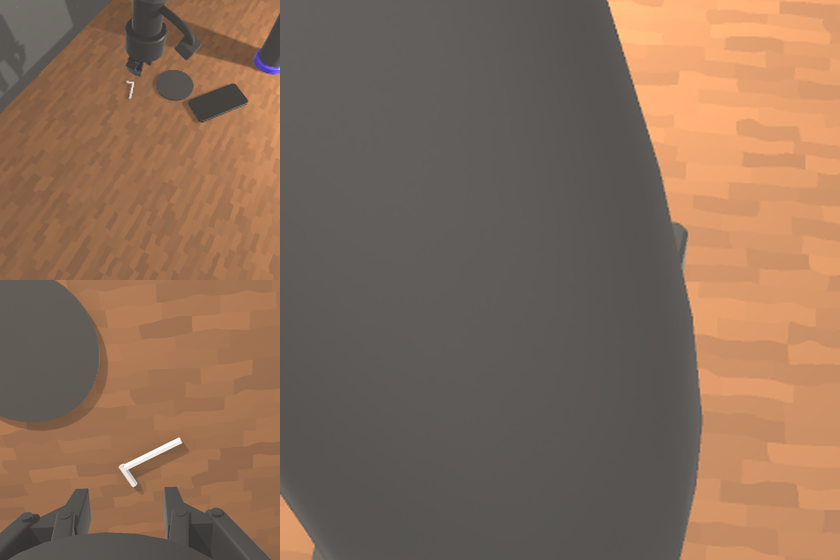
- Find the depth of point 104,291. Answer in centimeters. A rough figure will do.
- Approx. 19 centimetres.
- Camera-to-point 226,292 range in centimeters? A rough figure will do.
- Approx. 19 centimetres.
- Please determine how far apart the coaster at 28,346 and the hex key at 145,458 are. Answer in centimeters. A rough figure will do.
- Approx. 11 centimetres.
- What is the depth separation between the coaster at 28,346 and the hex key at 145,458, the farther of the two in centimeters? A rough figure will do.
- Approx. 3 centimetres.
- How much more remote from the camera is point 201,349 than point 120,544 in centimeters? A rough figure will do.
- Approx. 14 centimetres.
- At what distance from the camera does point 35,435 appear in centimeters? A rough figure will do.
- Approx. 23 centimetres.
